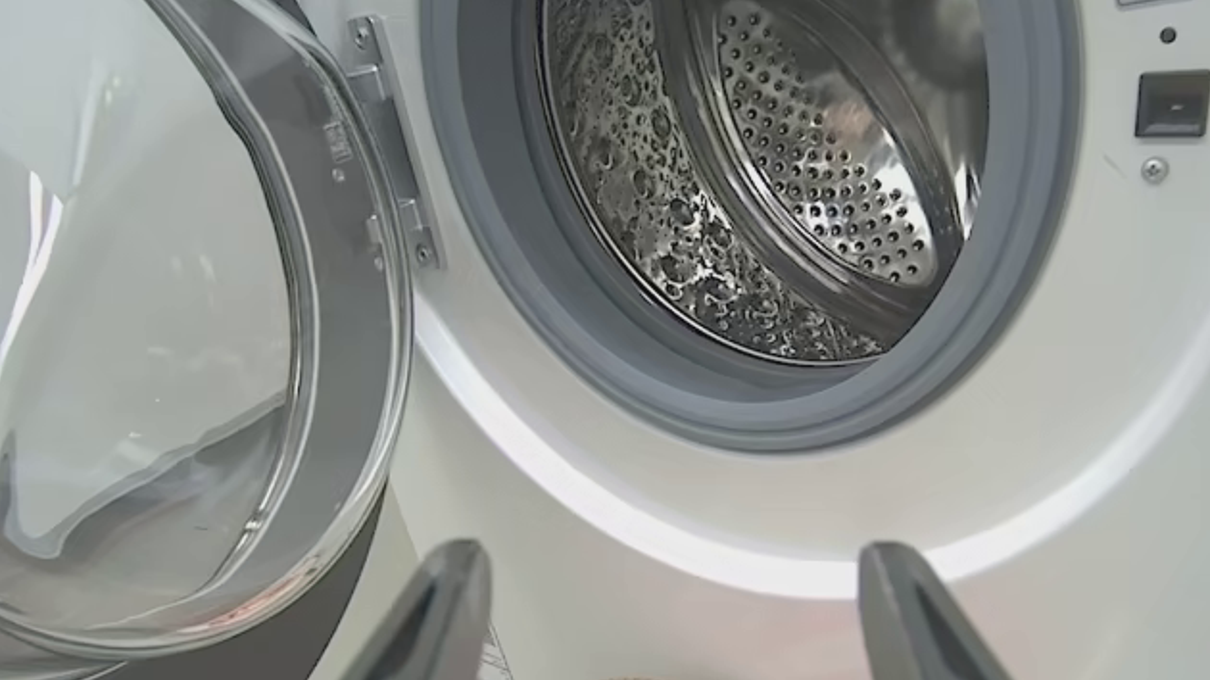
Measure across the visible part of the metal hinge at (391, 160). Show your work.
True span ≈ 13.0 cm
Edges: (356, 20), (419, 268)
Apparent span = √((419 - 356)² + (268 - 20)²) = 256 px
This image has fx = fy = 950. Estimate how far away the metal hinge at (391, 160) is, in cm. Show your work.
Distance = focal length · true span / apparent span = 950 · 13.0 / 256 = 48.2 cm
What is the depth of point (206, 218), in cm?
34.8
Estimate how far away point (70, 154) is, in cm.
30.6
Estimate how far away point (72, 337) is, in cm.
31.2
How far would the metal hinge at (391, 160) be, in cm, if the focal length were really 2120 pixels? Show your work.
Distance = focal length · true span / apparent span = 2120 · 13.0 / 256 = 107.7 cm
